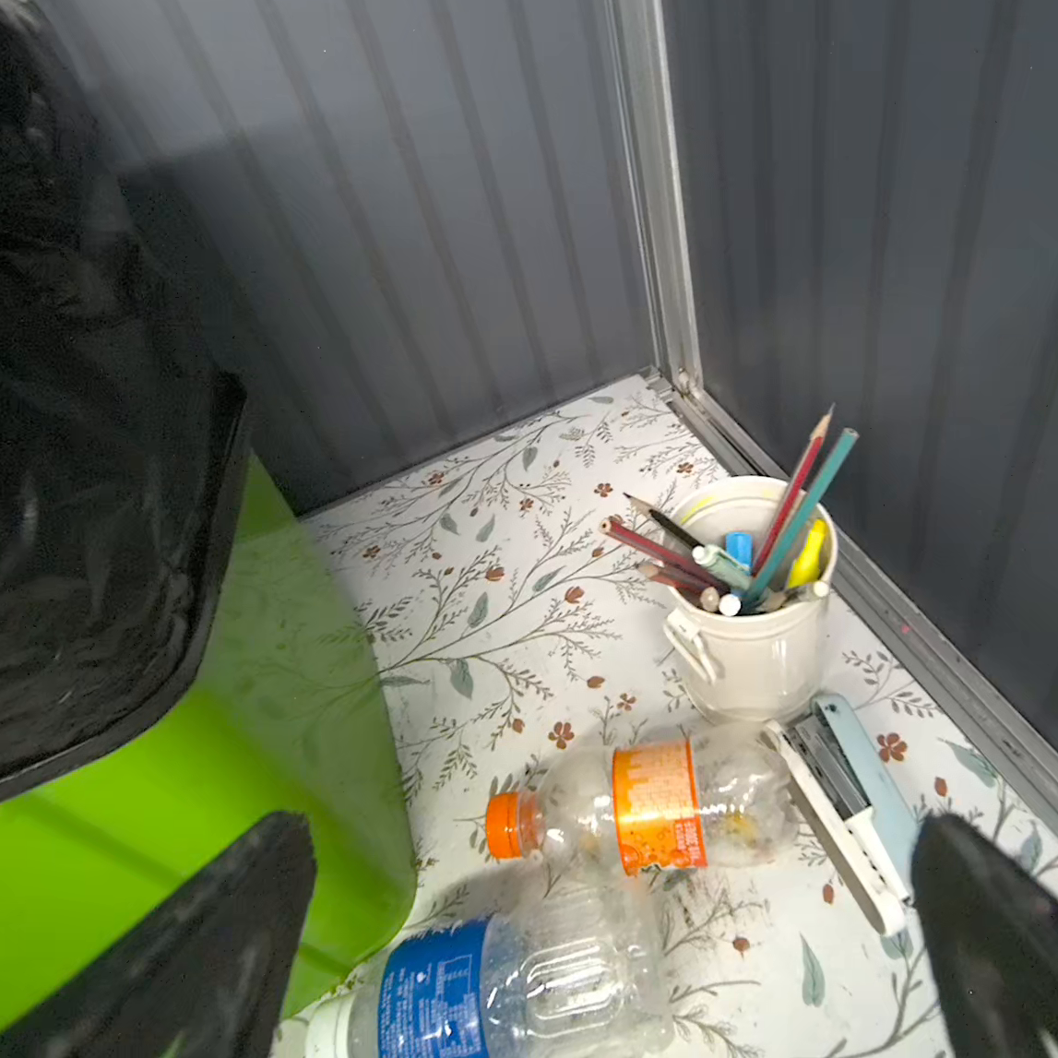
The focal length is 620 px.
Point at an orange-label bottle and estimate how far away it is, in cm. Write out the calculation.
Position in the image: (655, 769)
Opposite edges: (615, 815), (696, 803)
Span in the image = √((696 − 615)² + (815 − 803)²) = 82 px
True span ≈ 4.0 cm
Distance = focal length × true span / span in the image = 620 × 4.0 / 82 = 30.2 cm
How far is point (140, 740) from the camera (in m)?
0.193
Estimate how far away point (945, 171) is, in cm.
28.7
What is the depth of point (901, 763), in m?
0.347
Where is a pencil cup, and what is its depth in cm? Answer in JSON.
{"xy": [753, 661], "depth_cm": 32.3}
